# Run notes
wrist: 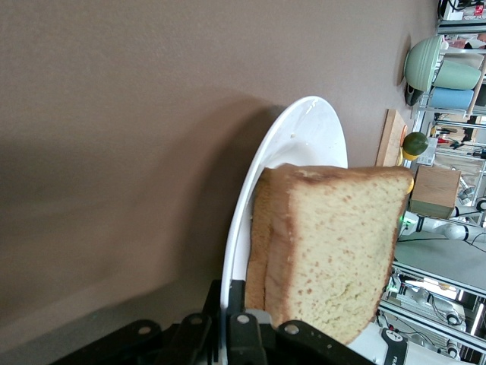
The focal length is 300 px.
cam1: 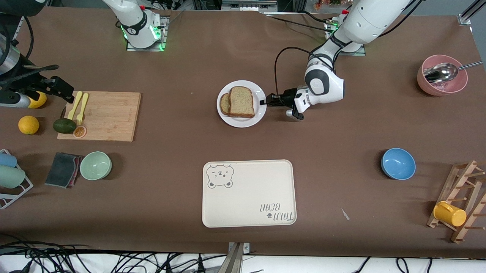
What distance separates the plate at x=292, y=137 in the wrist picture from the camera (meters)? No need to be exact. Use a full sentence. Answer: The distance from the camera to the plate at x=292, y=137 in the wrist picture is 0.20 m.
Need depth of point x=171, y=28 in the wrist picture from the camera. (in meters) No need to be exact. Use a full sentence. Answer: The distance from the camera to point x=171, y=28 in the wrist picture is 0.12 m.
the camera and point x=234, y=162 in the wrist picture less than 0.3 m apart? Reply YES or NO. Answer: YES
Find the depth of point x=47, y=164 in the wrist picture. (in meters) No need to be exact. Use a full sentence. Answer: From the lens, point x=47, y=164 in the wrist picture is about 0.09 m away.
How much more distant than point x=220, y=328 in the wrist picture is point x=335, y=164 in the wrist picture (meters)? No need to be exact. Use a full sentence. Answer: Compared with point x=220, y=328 in the wrist picture, point x=335, y=164 in the wrist picture is farther from the lens by 0.12 m.
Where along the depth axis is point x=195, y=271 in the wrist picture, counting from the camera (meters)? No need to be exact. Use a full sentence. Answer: Looking through the camera, point x=195, y=271 in the wrist picture is about 0.16 m away.
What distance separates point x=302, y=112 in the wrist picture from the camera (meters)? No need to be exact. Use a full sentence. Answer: Point x=302, y=112 in the wrist picture is at a depth of 0.18 m.
